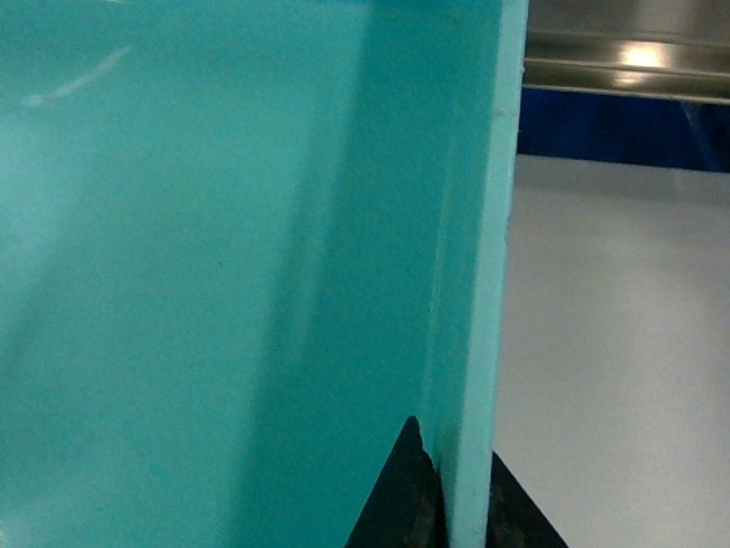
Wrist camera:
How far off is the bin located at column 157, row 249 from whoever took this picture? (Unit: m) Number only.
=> 0.195
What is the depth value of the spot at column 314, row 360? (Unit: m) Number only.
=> 0.181
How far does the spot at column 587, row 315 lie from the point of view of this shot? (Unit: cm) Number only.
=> 37.9
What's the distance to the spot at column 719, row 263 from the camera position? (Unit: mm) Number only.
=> 405
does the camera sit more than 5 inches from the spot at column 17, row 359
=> yes
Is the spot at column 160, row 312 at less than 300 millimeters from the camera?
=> yes
